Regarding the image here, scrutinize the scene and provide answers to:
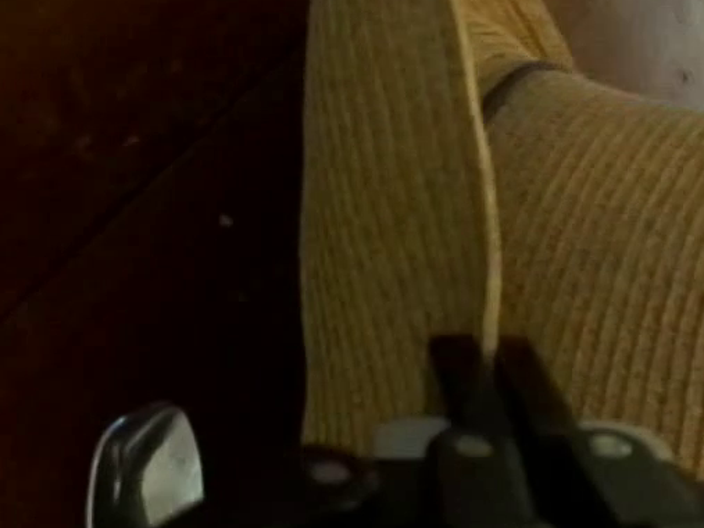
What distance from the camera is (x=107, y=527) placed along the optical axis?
11.21 inches

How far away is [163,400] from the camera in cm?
30.1

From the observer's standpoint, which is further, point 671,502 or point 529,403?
point 529,403

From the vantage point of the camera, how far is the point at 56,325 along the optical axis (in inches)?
11.00

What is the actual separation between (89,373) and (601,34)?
0.961 ft

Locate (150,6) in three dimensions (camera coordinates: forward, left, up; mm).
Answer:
(305, 61, 77)

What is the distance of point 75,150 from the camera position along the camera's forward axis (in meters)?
0.29

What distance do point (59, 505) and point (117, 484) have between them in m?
0.02

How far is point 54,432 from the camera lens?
27.7 cm

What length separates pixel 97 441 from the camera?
0.29m

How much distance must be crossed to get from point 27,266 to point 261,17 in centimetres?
11.6

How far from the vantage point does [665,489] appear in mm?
119

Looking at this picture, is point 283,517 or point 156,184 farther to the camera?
point 156,184

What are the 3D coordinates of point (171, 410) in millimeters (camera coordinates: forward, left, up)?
(303, 54, -44)

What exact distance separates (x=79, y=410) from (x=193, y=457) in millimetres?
41

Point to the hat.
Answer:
[674, 250]

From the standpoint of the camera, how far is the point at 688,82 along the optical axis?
518mm

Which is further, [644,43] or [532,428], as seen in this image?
[644,43]
